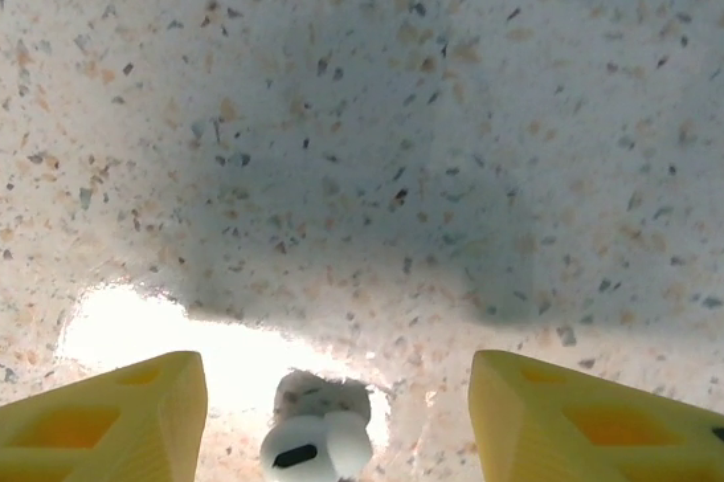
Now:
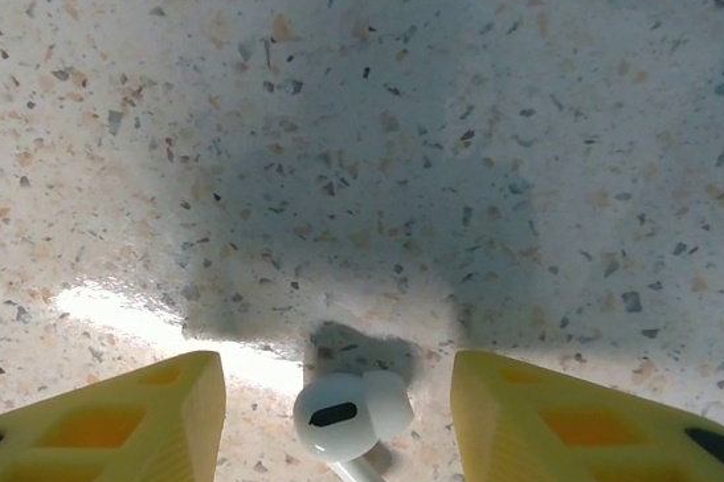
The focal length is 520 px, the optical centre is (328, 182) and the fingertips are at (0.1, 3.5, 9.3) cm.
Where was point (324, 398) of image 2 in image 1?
[288, 440]
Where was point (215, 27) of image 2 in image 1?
[169, 111]
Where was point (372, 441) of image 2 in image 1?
[334, 479]
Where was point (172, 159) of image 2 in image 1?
[139, 228]
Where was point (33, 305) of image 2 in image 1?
[20, 366]
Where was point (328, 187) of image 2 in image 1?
[280, 246]
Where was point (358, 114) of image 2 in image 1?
[301, 180]
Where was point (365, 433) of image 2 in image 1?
[328, 472]
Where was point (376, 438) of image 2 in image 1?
[338, 477]
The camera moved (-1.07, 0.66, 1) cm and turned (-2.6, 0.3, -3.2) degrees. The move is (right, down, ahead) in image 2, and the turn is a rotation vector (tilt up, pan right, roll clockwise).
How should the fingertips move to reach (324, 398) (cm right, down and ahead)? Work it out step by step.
Match in image 1: (288, 440)
Lens distortion: small
With the camera's turn undone = (288, 440) rotated by (2.6, -0.3, 3.2) degrees = (273, 409)
Parallax in x = 273 − 324 = -51 px
Pixels from centre = 273 − 328 = -55 px
Depth = (focal length × move right − pixels from centre × move ahead) / parallax = (520 × (-1.07) − (-55) × 1) / (-51) = (-556.4 − (-55)) / (-51) = -501.4 / (-51) = 9.8 cm
Right of the camera = (x − centre x) × depth / focal length = (324 − 328) × 9.8 / 520 = -0.1 cm
Down from the camera = (y − centre y) × depth / focal length = (398 − 182) × 9.8 / 520 = 4.1 cm
From the fingertips = (right, down, depth) − fingertips = (-0.1, 4.1, 9.8) − (0.1, 3.5, 9.3) = (-0.2, 0.6, 0.5) cm
Between the fingers? yes
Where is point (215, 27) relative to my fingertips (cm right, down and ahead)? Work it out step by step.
Match in image 1: (169, 111)
Lens distortion: small
With the camera's turn undone = (169, 111) rotated by (2.6, -0.3, 3.2) degrees = (170, 78)
Parallax in y = 78 − 27 = 51 px
Pixels from centre = 78 − 182 = -104 px
Depth = (focal length × move down − pixels from centre × move ahead) / parallax = (520 × 0.66 − (-104) × 1) / 51 = (343.2 − (-104)) / 51 = 447.2 / 51 = 8.8 cm
Right of the camera = (x − centre x) × depth / focal length = (215 − 328) × 8.8 / 520 = -1.9 cm
Down from the camera = (y − centre y) × depth / focal length = (27 − 182) × 8.8 / 520 = -2.6 cm
From the fingertips = (right, down, depth) − fingertips = (-1.9, -2.6, 8.8) − (0.1, 3.5, 9.3) = (-2.0, -6.1, -0.5) cm
Between the fingers? no
